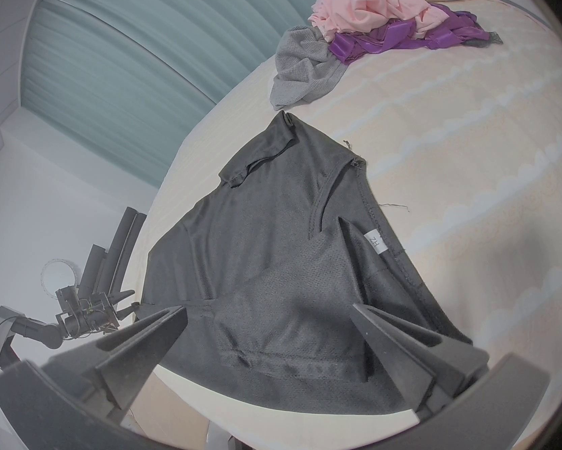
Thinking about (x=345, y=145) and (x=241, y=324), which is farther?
(x=345, y=145)

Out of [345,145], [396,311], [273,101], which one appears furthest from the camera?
[273,101]

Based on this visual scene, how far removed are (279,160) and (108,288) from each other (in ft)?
7.895

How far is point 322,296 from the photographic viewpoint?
0.134 meters

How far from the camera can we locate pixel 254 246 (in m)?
0.200

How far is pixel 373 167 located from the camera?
0.154 m

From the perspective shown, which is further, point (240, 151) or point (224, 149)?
point (224, 149)

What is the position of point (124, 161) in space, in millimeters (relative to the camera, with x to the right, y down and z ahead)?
(-2082, -857, 1715)

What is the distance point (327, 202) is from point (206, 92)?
1.629 metres

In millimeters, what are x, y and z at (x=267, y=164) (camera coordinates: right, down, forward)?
(-19, -88, 248)

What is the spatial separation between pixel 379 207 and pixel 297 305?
107 mm

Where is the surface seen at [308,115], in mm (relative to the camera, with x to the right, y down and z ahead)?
(48, -176, 255)

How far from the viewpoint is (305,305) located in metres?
0.138

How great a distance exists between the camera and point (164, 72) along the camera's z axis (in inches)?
37.61

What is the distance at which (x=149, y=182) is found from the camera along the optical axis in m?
2.117

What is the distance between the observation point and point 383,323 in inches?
2.71

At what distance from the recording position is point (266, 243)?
19.1 cm

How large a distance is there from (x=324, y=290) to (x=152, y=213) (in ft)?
3.149

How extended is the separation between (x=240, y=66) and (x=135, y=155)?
170.9cm

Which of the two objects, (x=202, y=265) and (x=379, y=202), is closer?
(x=379, y=202)

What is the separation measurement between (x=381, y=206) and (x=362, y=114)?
133 mm

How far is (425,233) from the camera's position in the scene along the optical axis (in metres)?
0.108

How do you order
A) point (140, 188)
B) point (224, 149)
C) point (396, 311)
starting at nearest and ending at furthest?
point (396, 311), point (224, 149), point (140, 188)
